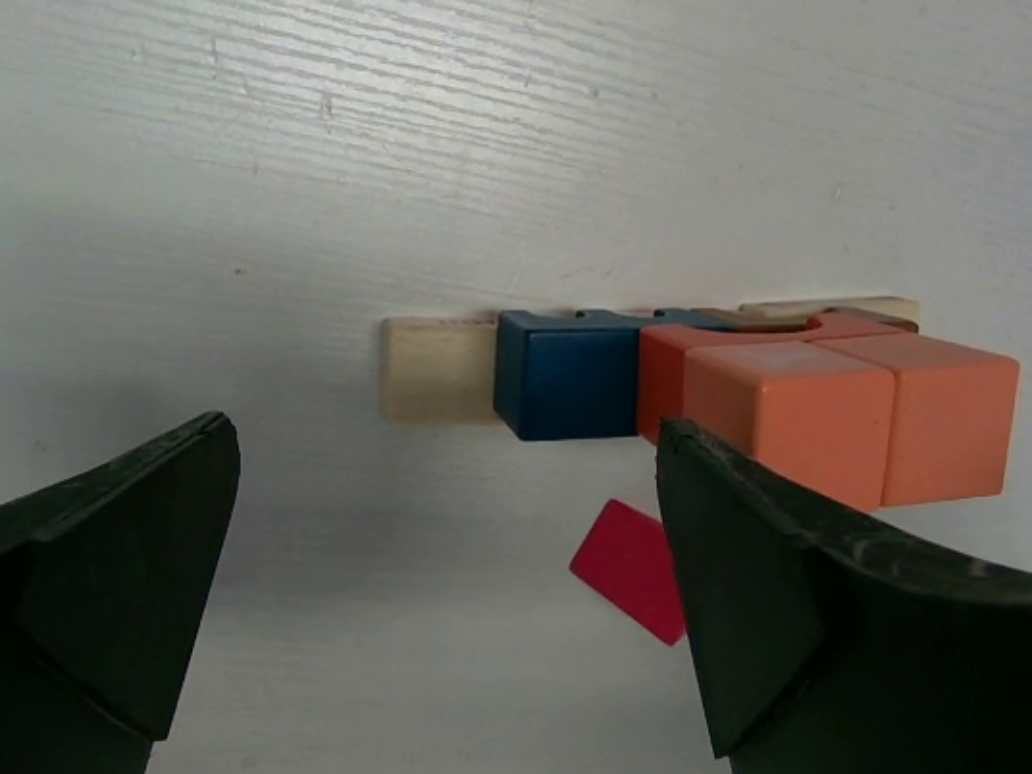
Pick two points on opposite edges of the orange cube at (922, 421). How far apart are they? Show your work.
Physical size: about 3.6 cm
Opposite edges: (915, 336), (930, 501)
Apparent size = sqrt((930 - 915)^2 + (501 - 336)^2) = 166 px
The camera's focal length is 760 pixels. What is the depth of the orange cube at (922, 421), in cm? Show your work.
Distance = focal length * physical size / apparent size = 760 * 3.6 / 166 = 16.5 cm
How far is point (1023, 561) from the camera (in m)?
0.306
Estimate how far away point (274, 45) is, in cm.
20.4
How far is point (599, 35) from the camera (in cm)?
22.2
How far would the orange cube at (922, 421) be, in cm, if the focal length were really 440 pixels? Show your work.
Distance = focal length * physical size / apparent size = 440 * 3.6 / 166 = 9.5 cm
